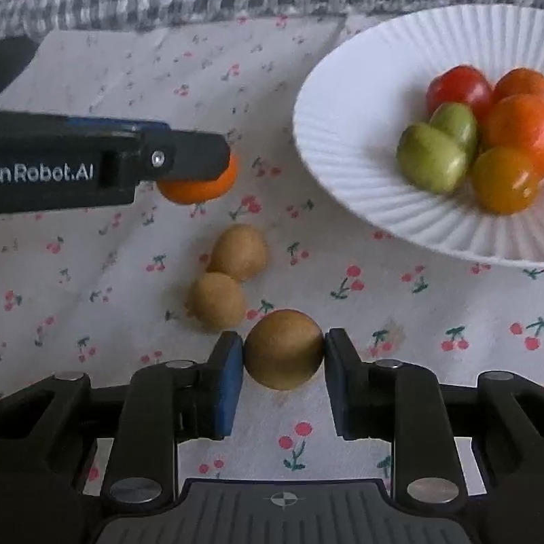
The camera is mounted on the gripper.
Prompt: If the round brown kiwi-like fruit at pixel (282,350) tows the red tomato at pixel (463,83) behind it, which way is the pair heading in the image, left or right?
1: left 2: right
Response: 1: left

Prompt: From the viewpoint of someone looking back toward the camera, is the red tomato at pixel (463,83) left of the round brown kiwi-like fruit at pixel (282,350)?
1: yes 2: no
Response: 1: yes

Prompt: If a sensor reports each object's distance from the lens in meters, which reading would be higher, the round brown kiwi-like fruit at pixel (282,350) or the red tomato at pixel (463,83)?
1: the round brown kiwi-like fruit 2: the red tomato
Response: 2: the red tomato

